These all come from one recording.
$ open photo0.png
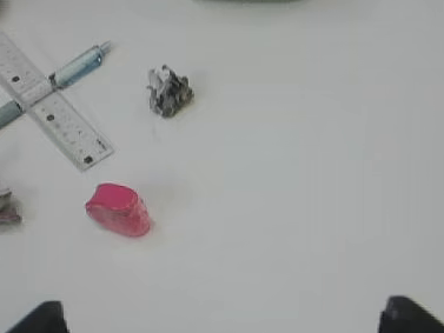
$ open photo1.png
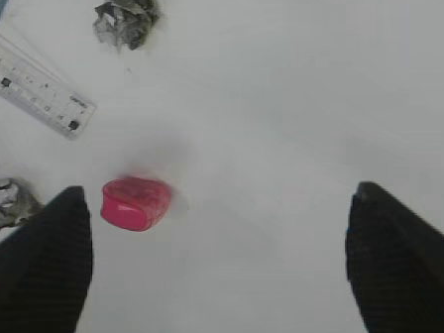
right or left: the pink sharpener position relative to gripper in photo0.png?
left
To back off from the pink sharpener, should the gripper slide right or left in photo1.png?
right
